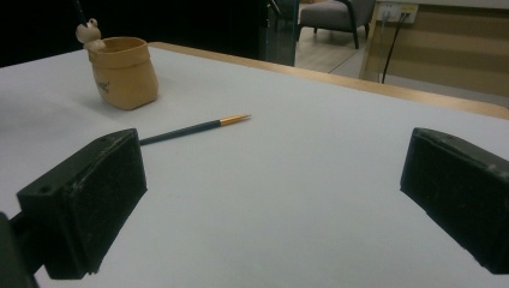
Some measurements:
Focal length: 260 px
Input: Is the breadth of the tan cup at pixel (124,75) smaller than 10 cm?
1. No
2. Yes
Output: 2. Yes
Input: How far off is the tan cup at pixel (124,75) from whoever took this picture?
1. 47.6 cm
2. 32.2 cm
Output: 2. 32.2 cm
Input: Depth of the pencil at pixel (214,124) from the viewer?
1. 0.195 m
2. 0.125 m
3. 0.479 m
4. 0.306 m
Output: 4. 0.306 m
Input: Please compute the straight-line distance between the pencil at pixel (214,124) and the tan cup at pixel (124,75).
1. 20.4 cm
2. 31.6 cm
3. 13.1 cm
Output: 3. 13.1 cm
